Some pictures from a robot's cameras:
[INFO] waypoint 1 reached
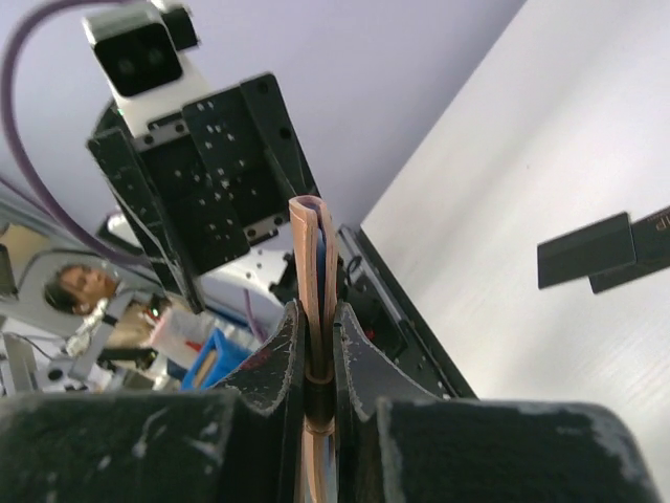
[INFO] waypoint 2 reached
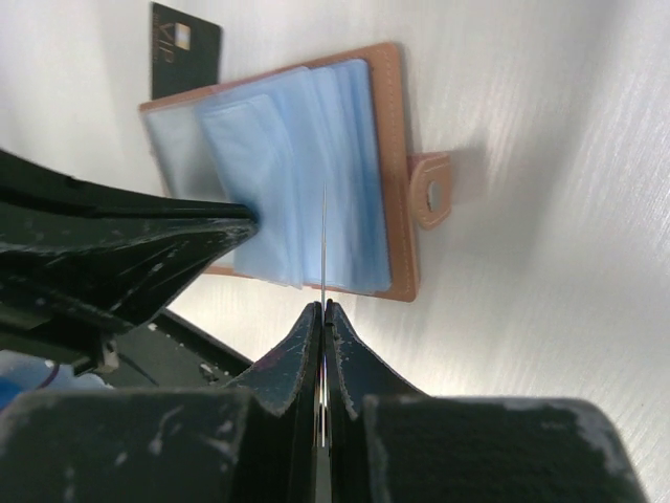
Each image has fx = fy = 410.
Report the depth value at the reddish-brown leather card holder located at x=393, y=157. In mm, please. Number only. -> 160
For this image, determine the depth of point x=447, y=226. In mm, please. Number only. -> 164
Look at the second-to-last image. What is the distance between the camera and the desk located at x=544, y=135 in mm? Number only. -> 484
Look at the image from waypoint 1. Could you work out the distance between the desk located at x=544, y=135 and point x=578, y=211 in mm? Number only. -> 136
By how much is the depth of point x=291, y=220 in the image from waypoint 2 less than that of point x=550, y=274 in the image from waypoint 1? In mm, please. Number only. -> 187
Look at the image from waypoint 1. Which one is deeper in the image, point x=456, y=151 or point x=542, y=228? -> point x=456, y=151
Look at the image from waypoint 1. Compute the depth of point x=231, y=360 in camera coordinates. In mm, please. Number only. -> 727
